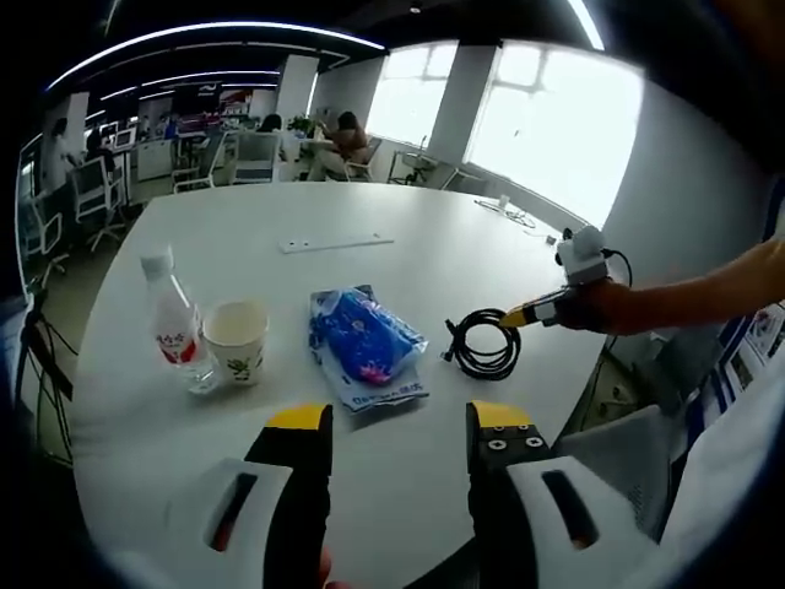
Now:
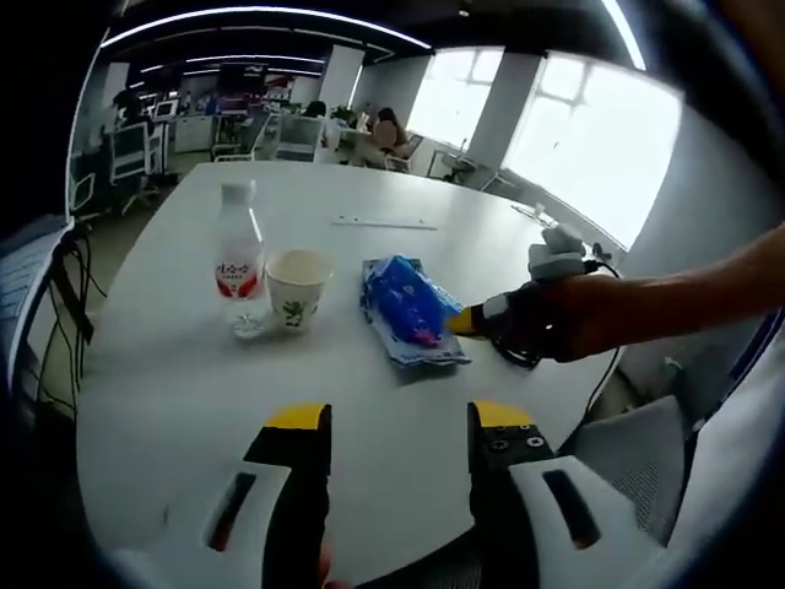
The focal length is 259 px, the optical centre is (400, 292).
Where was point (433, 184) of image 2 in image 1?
[390, 190]
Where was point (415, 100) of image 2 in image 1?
[371, 102]
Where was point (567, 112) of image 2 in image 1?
[526, 99]
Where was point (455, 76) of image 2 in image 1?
[410, 74]
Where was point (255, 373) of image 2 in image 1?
[215, 431]
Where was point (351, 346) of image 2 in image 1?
[303, 393]
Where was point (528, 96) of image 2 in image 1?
[485, 87]
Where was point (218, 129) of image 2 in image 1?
[178, 152]
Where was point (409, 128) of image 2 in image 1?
[367, 131]
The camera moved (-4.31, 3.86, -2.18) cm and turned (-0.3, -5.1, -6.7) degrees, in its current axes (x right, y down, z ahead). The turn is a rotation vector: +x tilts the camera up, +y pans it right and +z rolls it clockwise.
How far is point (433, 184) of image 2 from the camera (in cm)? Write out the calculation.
Match in image 1: (390, 190)
Lens distortion: small
With the camera's turn undone = (390, 190) rotated by (0.3, 5.1, 6.7) degrees = (425, 189)
Disparity in x = 425 - 433 = -8 px, too small to triangulate
Estimated depth ~ 117.8 cm
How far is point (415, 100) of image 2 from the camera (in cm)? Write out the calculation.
Match in image 1: (371, 102)
Lens distortion: too large to triangulate
Estimated depth ~ 379.7 cm
